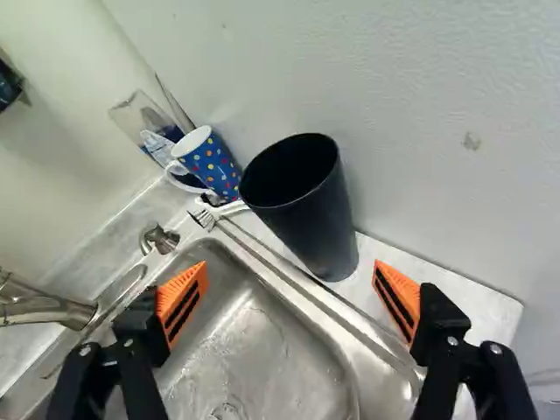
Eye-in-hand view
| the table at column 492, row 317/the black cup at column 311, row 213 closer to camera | The black cup |
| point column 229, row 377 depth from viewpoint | 44.5cm |
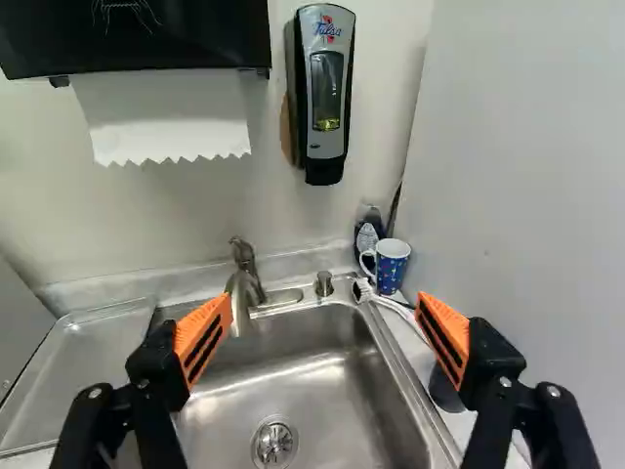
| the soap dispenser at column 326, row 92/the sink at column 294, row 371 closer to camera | The soap dispenser |
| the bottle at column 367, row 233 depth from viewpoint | 64.2cm |
